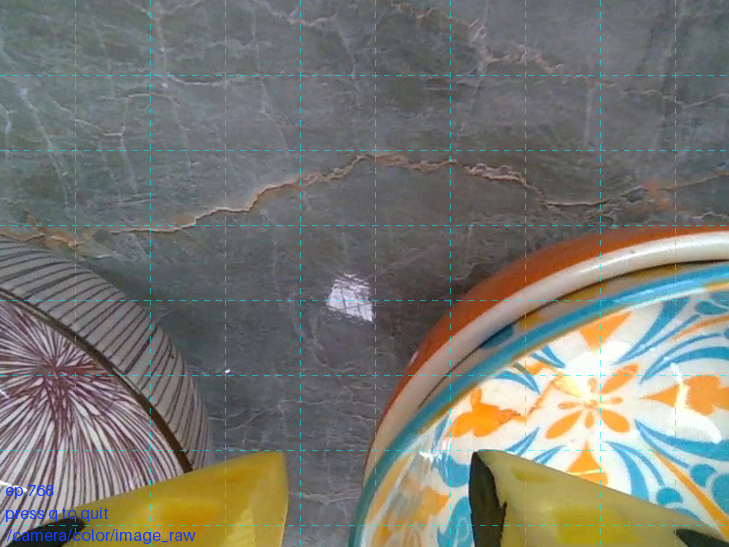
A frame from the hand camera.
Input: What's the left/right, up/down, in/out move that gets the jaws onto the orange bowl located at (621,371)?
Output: 2.4 in to the right / 0.2 in up / 1.2 in forward
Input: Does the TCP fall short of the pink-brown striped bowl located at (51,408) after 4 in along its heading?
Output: nope
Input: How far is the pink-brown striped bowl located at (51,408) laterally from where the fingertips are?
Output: 3.8 in to the left
